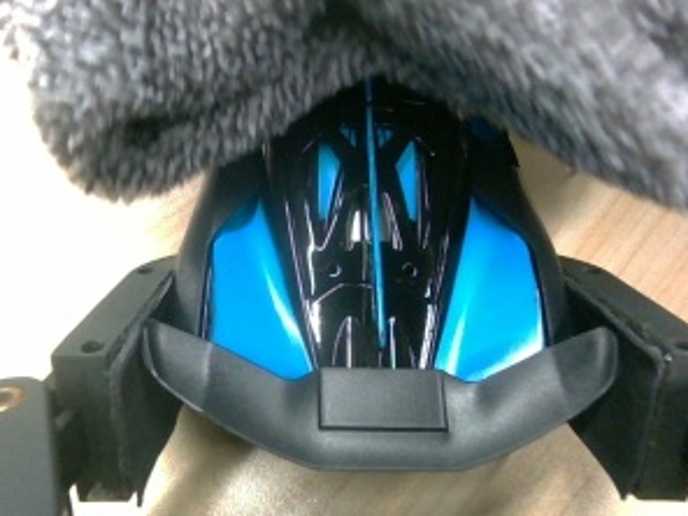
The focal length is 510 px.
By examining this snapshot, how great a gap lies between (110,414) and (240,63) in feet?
0.166

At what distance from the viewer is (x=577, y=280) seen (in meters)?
0.083

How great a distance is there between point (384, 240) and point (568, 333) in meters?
0.030

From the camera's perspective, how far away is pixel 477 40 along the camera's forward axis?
0.066m

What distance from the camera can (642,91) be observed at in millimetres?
63

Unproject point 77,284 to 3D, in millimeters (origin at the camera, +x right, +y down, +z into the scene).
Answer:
(-60, 6, 110)

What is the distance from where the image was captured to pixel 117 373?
2.41 inches

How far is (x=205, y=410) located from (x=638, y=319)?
0.058 m

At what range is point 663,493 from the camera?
67 millimetres

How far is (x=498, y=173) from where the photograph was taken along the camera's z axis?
0.086 meters

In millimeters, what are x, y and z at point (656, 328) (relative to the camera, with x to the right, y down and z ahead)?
(41, 9, 68)

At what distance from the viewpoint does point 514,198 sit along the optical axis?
8.4cm

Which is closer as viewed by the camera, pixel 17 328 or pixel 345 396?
pixel 345 396

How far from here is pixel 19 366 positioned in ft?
0.330

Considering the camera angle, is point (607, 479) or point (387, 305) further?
point (607, 479)

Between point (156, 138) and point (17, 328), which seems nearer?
point (156, 138)

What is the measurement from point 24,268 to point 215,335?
7.1 cm

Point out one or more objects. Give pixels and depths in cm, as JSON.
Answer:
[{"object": "blue shell", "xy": [368, 268], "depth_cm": 7.4}]
